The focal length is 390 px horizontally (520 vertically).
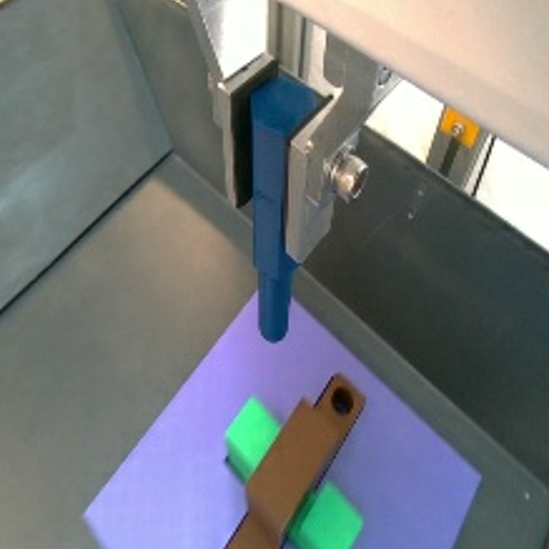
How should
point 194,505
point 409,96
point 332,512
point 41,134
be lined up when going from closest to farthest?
point 332,512 < point 194,505 < point 41,134 < point 409,96

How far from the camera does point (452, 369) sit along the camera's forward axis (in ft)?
1.289

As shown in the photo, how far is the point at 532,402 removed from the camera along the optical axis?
353mm

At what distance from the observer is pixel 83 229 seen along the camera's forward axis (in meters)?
0.487

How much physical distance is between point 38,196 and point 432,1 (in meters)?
0.503

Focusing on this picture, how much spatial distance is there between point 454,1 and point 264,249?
10.2cm

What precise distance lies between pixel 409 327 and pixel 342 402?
107mm

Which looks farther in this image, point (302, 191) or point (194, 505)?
point (194, 505)

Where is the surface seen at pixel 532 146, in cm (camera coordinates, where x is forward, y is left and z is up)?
(6.1, -3.9, 1.5)

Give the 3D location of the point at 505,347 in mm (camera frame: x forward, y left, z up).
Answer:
(352, -204, -48)

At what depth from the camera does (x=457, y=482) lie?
320 millimetres

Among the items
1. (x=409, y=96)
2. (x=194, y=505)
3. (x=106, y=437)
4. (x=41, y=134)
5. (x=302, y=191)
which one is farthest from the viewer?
(x=409, y=96)

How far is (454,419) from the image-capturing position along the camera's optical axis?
39.8 centimetres

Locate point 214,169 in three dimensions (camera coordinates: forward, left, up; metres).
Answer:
(0.509, 0.079, 0.103)

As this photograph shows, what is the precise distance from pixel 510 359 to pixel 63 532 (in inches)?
16.55

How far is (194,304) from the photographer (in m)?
0.449

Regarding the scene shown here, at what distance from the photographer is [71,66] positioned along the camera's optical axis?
0.480m

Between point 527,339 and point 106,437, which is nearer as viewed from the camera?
point 527,339

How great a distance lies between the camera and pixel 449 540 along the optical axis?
0.301 metres

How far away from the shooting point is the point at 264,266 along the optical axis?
0.527 ft

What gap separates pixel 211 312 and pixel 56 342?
0.176 meters

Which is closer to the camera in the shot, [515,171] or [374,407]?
[374,407]

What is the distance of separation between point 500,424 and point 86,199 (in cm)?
50.3
